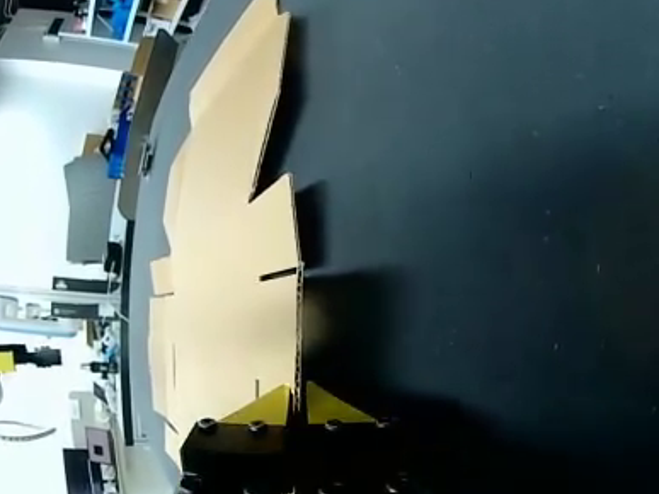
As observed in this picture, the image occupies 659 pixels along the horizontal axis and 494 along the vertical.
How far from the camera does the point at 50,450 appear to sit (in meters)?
2.095

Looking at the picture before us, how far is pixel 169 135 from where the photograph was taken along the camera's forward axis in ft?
1.658

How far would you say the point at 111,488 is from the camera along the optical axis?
7.314ft

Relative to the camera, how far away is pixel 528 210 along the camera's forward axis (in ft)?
0.233

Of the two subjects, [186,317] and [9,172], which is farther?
[9,172]

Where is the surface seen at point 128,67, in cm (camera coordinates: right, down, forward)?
(-196.4, -183.8, 286.3)

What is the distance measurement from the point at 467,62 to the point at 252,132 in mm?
125

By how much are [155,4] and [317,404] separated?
3.490 m

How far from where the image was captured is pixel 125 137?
77.99 inches

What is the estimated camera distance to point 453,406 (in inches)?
3.13

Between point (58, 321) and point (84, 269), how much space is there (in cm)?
164.7

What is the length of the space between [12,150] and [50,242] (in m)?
1.054

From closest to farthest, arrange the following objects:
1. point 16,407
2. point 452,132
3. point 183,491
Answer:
point 183,491 < point 452,132 < point 16,407

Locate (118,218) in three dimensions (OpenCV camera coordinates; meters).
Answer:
(-1.577, -0.226, 2.361)

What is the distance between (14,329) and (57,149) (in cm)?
226.2

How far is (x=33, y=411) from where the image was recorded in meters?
2.148

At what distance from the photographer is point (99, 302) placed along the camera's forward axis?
122.4 centimetres

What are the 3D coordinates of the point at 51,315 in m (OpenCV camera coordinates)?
(-1.174, 0.285, 1.172)

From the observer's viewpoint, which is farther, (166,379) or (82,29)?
(82,29)

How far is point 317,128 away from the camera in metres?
0.145

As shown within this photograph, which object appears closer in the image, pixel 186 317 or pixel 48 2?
pixel 186 317

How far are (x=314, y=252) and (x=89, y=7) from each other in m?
3.647

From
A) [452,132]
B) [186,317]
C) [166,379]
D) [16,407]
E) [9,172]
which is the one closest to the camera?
[452,132]
